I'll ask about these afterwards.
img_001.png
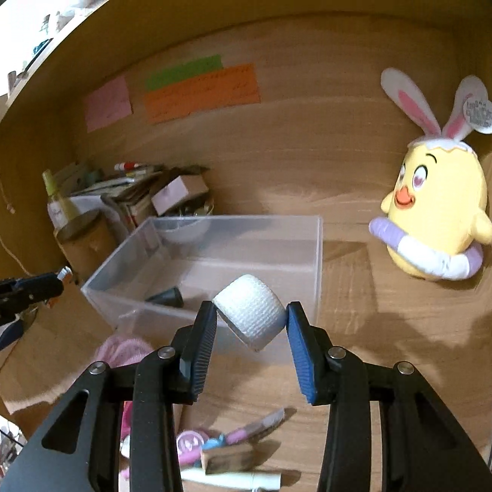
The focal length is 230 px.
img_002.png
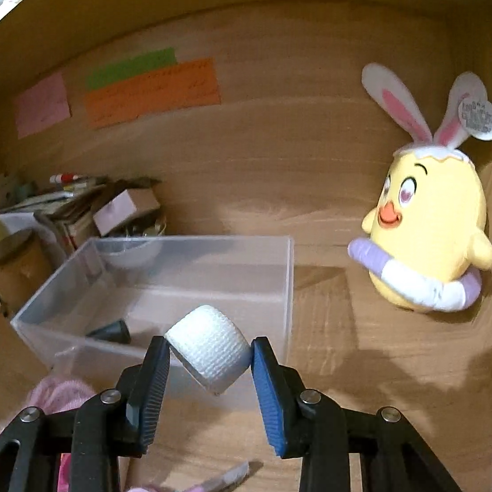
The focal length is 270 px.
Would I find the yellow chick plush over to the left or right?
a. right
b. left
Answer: a
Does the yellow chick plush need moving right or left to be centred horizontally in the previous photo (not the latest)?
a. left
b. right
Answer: a
